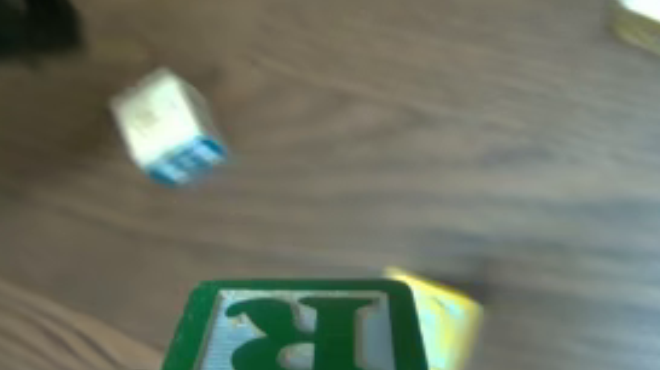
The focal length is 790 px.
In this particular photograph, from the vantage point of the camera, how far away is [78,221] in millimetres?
351

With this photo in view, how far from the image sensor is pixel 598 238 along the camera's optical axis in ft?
0.939

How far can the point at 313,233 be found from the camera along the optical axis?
318 millimetres

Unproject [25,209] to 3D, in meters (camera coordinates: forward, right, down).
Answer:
(0.360, -0.140, 0.011)

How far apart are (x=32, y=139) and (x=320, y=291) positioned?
0.302 meters

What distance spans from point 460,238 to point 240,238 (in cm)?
9.0

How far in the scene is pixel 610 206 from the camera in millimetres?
287

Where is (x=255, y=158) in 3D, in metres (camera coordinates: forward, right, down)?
(0.332, -0.032, -0.012)

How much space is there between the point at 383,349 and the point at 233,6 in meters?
0.284

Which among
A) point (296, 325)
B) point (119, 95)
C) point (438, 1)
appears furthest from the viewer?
point (119, 95)

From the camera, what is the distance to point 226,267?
32.6 centimetres

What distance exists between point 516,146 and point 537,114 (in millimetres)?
15

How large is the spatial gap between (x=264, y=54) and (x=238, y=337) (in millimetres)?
260

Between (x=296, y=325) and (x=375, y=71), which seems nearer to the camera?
(x=296, y=325)

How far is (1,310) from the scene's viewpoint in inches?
13.88

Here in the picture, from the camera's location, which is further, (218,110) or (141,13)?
(141,13)

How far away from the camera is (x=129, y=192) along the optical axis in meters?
0.346

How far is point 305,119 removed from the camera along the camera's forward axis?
0.329m

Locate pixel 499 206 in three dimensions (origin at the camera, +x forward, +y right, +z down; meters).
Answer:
(0.299, 0.064, 0.008)

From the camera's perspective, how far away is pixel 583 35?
30.2 cm

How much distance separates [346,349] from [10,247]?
306mm

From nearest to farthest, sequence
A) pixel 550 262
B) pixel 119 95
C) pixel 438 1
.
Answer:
pixel 550 262 < pixel 438 1 < pixel 119 95

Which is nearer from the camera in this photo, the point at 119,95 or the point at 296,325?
the point at 296,325
